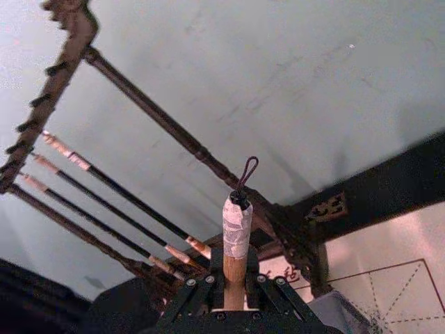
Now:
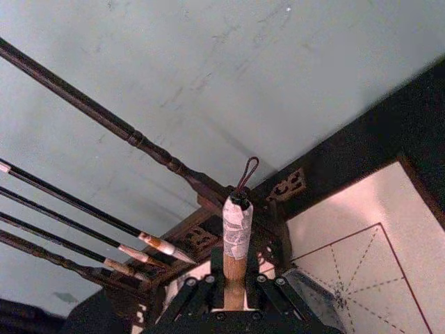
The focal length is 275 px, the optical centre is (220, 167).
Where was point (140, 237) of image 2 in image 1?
[187, 240]
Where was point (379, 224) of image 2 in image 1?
[423, 260]
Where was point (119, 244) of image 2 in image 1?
[165, 243]
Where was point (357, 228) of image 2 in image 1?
[398, 261]
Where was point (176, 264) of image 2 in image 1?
hidden
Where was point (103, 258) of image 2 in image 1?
[148, 254]
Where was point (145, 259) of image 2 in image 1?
[187, 261]
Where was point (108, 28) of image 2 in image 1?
[182, 48]
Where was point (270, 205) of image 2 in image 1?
[309, 225]
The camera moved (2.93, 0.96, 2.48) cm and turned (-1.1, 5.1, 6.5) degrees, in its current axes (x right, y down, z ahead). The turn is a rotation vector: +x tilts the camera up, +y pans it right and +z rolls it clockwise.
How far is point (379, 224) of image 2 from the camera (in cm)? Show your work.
Same point in image 1: (423, 260)
Lens distortion: small
Corrected for the turn = (423, 260) rotated by (1.1, -5.1, -6.5) degrees = (395, 228)
Disparity in x = 395 − 379 = 16 px
Pixels from centre = 395 − 220 = 175 px
Depth = (focal length × move right − pixels from centre × move ahead) / disparity = (275 × 2.93 − 175 × 2.48) / 16 = (805.75 − 434) / 16 = 371.75 / 16 = 23.2 cm
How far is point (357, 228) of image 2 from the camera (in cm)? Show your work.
Same point in image 1: (398, 261)
Lens distortion: small
Corrected for the turn = (398, 261) rotated by (1.1, -5.1, -6.5) degrees = (373, 232)
Disparity in x = 373 − 357 = 16 px
Pixels from centre = 373 − 220 = 153 px
Depth = (focal length × move right − pixels from centre × move ahead) / disparity = (275 × 2.93 − 153 × 2.48) / 16 = (805.75 − 379.44) / 16 = 426.31 / 16 = 26.6 cm
